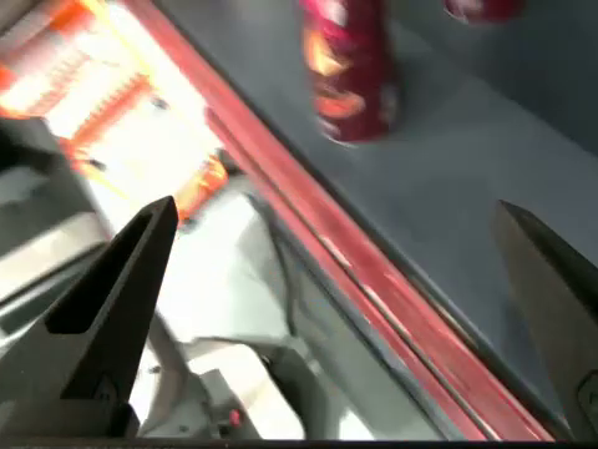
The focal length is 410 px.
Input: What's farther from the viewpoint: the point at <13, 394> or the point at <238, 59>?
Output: That would be the point at <238, 59>.
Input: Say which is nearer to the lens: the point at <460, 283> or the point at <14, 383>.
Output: The closer one is the point at <14, 383>.
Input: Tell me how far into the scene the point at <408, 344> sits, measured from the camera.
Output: 269 mm, roughly.
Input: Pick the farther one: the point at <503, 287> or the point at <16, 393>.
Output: The point at <503, 287> lies farther out.
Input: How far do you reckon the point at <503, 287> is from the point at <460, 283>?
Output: They're about 26 mm apart.
